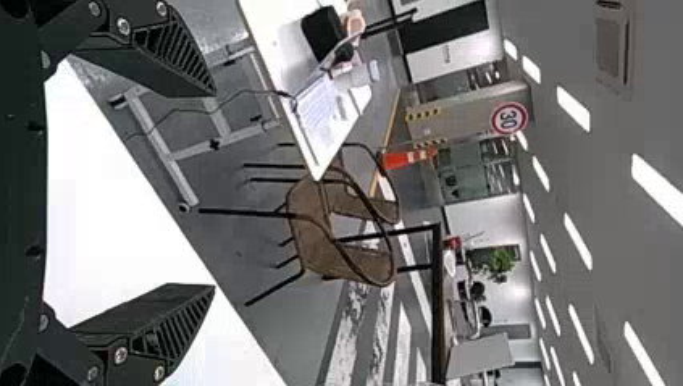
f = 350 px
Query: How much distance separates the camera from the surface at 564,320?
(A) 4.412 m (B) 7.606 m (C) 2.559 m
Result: B
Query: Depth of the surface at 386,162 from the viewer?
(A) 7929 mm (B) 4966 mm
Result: B
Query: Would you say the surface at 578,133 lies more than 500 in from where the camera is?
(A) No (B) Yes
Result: A
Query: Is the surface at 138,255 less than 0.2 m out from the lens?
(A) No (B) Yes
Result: A
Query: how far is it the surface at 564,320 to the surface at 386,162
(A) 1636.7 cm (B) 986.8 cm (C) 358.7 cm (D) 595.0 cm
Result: D
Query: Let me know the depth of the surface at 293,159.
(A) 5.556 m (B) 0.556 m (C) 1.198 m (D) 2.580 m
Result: D
